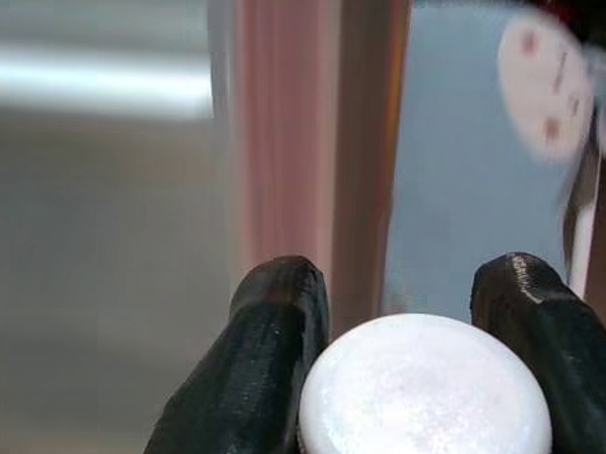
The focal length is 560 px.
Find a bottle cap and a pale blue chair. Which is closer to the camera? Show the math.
Bottle cap: pixel (425, 424), depth ≈ 6.0 cm
Pale blue chair: pixel (485, 154), depth ≈ 59.3 cm
Compare the depths: 6.0 < 59.3
Closer to the camera: bottle cap
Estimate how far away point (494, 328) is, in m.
0.086
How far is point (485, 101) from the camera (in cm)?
59.0
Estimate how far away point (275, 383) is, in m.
0.063
